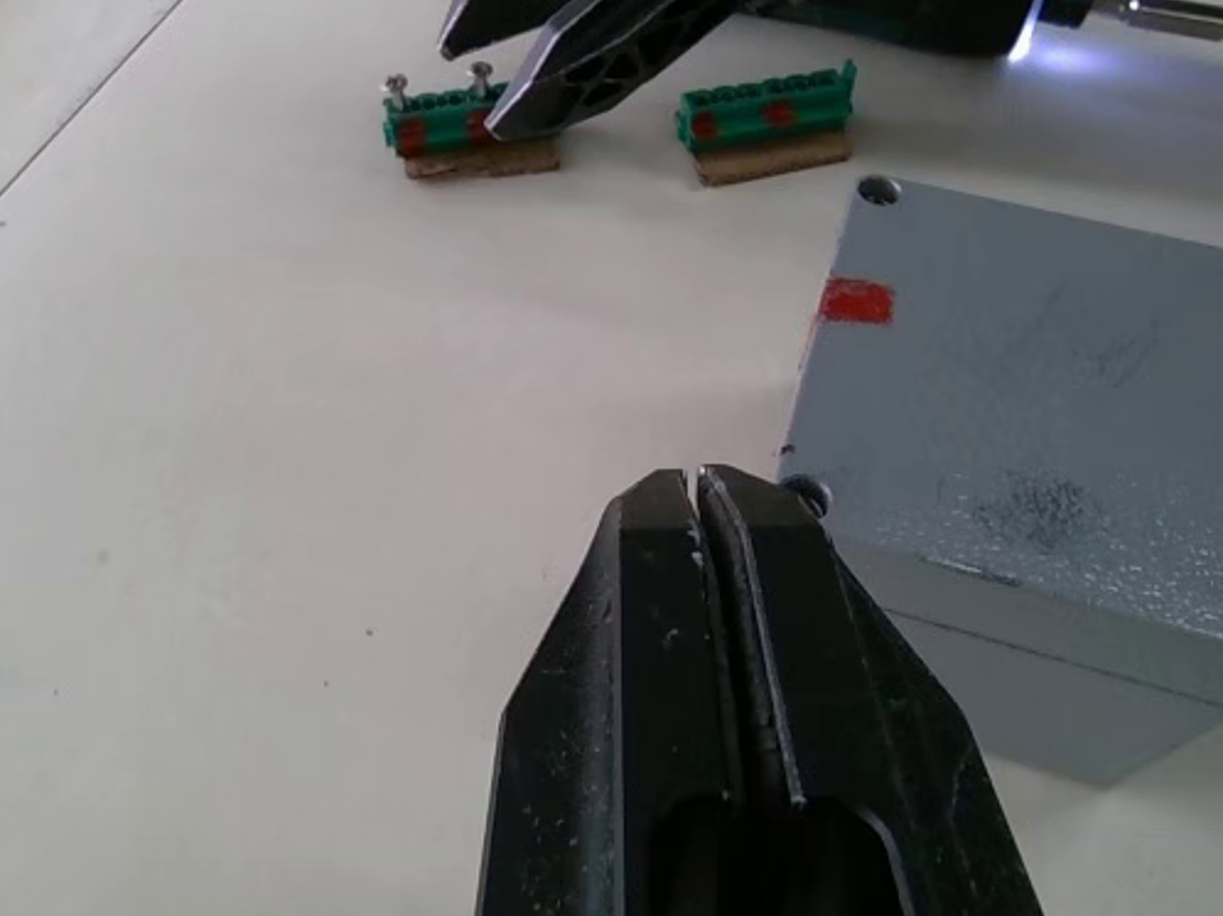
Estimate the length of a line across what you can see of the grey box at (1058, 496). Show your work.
Physical size ≈ 9.2 cm
Edges: (1003, 753), (1117, 230)
Apparent size = √((1117 - 1003)² + (753 - 230)²) = 535 px
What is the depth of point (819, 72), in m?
0.26
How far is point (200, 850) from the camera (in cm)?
16.3
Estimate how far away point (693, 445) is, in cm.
21.0
